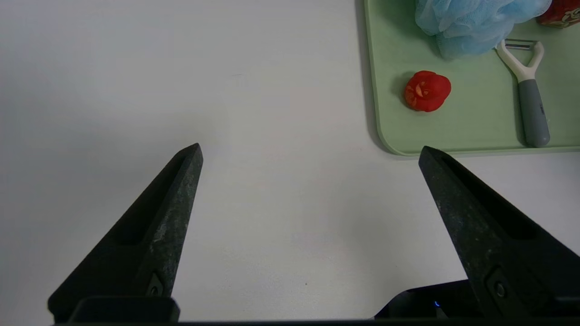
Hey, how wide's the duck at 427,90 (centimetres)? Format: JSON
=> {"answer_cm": 4.5}
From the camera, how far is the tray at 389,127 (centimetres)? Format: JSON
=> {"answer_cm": 32.6}
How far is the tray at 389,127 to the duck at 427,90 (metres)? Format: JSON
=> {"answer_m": 0.054}
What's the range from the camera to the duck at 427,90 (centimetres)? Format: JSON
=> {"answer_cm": 31.4}
